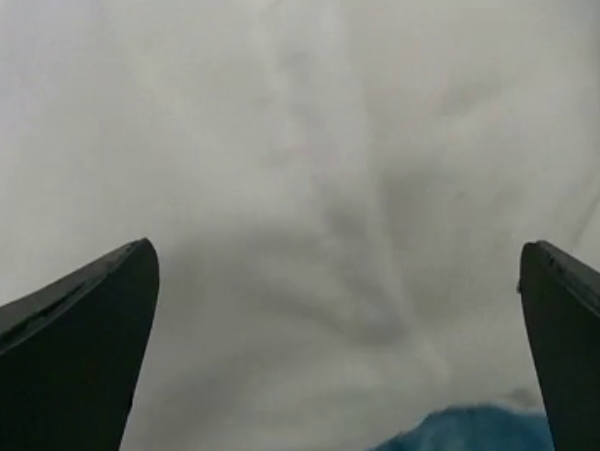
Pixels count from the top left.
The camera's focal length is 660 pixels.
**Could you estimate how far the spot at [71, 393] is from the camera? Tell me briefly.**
Approximately 11.1 centimeters.

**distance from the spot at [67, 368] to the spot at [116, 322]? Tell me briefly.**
They're about 2.0 centimeters apart.

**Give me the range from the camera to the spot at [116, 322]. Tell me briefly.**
12.9 centimeters from the camera.

